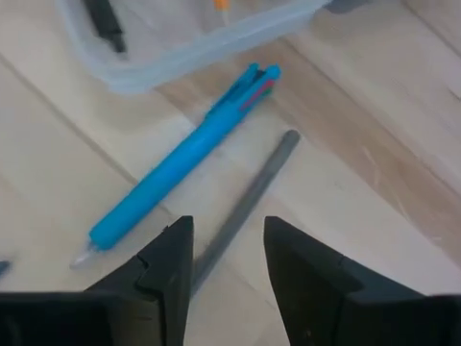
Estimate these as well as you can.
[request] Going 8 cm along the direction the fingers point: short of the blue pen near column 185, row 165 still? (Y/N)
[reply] N
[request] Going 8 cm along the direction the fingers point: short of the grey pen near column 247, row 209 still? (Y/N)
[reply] N
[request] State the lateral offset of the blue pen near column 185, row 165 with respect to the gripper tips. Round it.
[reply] From here, 2 cm left.
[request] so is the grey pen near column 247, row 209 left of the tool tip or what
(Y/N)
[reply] N
